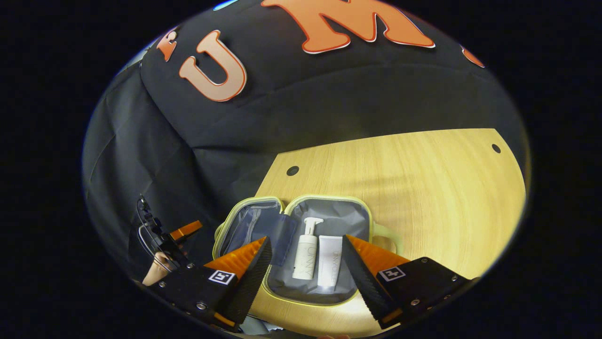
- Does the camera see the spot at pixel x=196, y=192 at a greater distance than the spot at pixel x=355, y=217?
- yep
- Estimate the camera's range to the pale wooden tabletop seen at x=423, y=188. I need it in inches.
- 12.0 in
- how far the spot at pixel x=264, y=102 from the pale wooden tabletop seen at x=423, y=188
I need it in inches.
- 21.3 in
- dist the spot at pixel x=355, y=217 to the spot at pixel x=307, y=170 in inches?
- 11.0 in
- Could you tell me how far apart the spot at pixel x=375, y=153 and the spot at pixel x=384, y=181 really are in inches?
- 5.2 in
